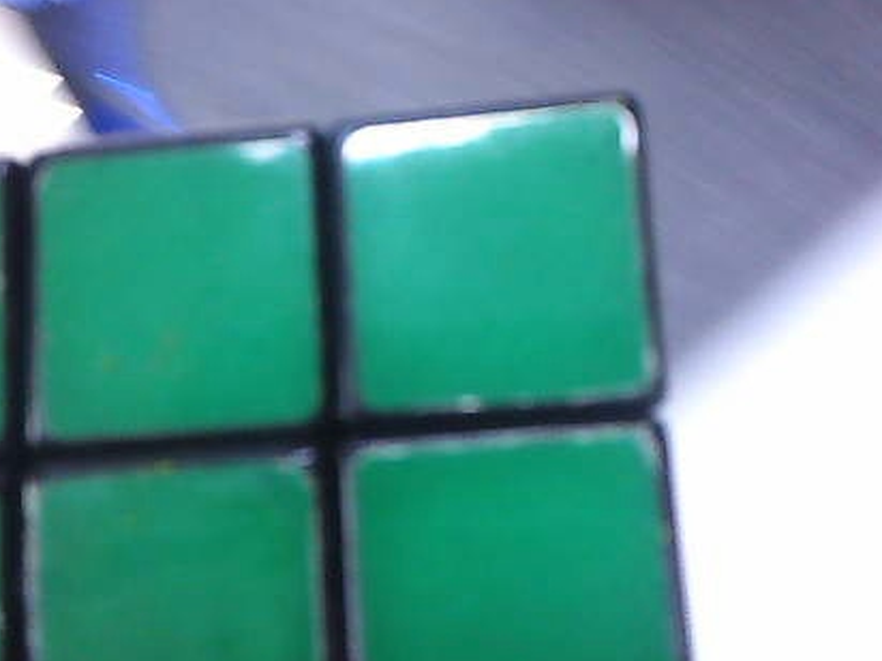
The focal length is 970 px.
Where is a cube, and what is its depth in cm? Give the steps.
Position in the image: (512, 580)
Edge pixels: (353, 609), (675, 590)
Span in pixels = sqrt((675 - 353)**2 + (609 - 590)**2) = 323 px
Physical span ~ 1.8 cm
Depth = focal length * physical span / span in pixels = 970 * 1.8 / 323 = 5.4 cm
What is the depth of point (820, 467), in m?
0.253
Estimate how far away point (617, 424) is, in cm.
5.6
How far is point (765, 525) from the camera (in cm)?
25.5
